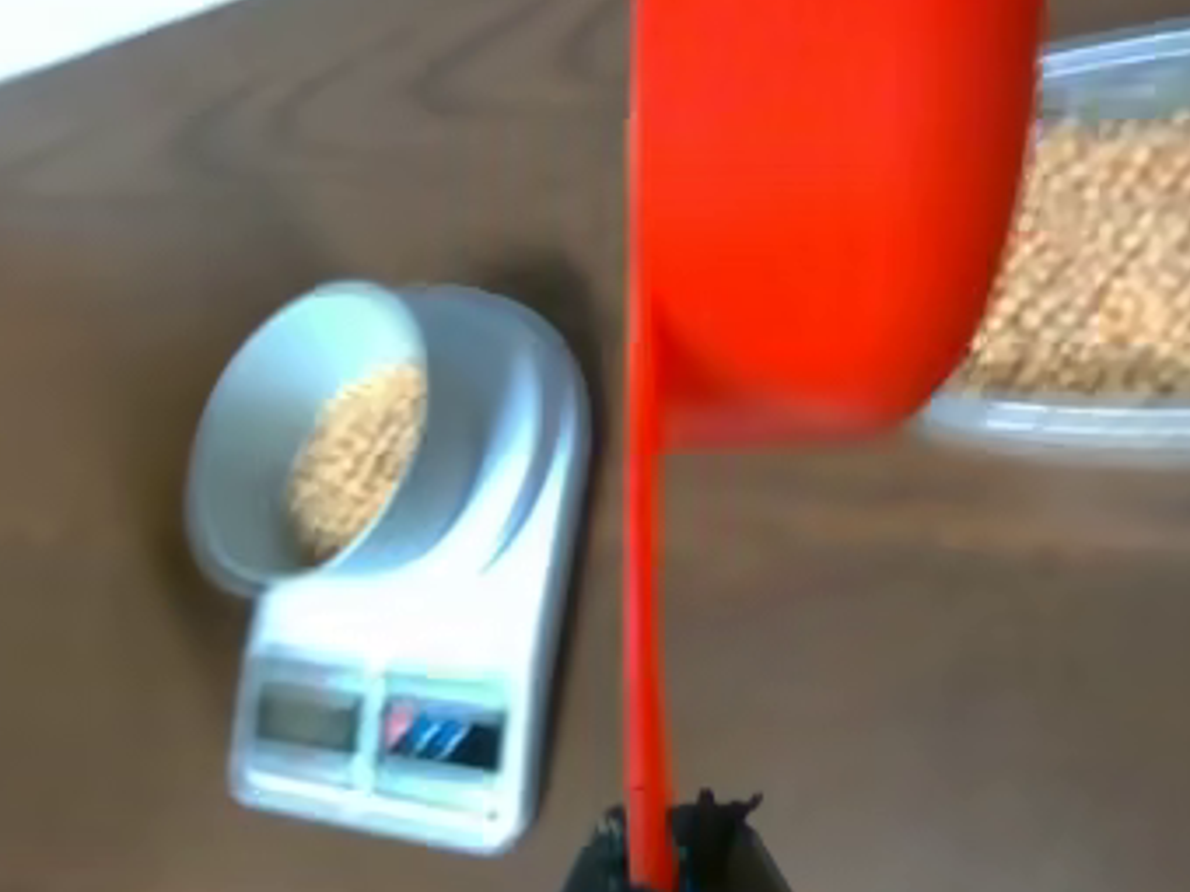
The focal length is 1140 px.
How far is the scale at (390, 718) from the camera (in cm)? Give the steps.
Real size ≈ 22.4 cm
Edge pixels: (333, 823), (417, 287)
Apparent size = sqrt((417 - 333)^2 + (823 - 287)^2) = 543 px
Depth = focal length * real size / apparent size = 1140 * 22.4 / 543 = 47.0 cm
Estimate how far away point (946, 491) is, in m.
0.383
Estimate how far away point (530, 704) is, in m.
0.422
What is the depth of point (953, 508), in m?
0.380
